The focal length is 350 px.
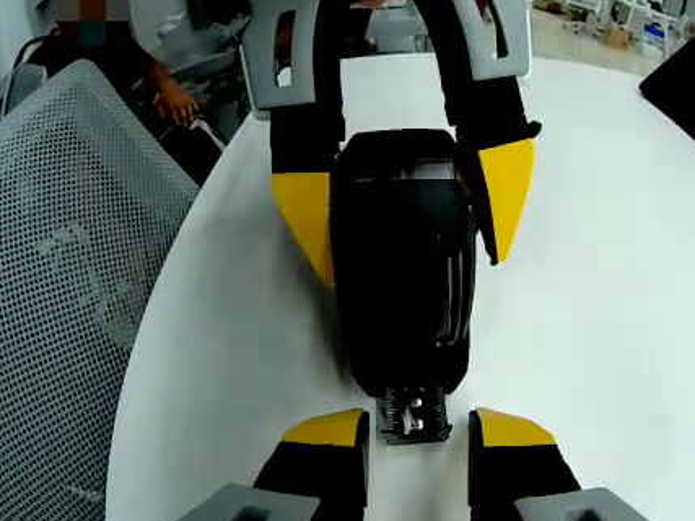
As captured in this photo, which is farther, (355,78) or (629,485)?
(355,78)

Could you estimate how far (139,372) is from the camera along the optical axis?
0.16 metres

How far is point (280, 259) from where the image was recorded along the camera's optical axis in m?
0.20

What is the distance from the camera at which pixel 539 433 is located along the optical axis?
78 mm

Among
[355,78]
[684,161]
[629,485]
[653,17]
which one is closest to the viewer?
[629,485]

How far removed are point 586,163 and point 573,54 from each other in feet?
9.79

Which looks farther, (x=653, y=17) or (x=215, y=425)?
(x=653, y=17)

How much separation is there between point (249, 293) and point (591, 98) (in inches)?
14.46

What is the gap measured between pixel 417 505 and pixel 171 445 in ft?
0.38

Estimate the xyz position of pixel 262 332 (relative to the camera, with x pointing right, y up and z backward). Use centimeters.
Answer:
(-4.4, -3.6, -16.9)

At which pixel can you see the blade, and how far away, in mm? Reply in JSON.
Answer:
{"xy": [415, 417], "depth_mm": 118}

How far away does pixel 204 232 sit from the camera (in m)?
0.23

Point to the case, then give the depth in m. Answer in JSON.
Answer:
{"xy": [407, 261], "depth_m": 0.097}

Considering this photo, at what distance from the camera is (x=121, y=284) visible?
21.4 centimetres

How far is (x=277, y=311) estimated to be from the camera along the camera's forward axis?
17.6cm

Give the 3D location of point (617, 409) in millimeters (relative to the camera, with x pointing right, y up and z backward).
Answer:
(114, -70, -107)

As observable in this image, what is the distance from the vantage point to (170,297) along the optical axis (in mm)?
194

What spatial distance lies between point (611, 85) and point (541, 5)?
4.43 meters

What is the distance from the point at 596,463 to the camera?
0.317 feet
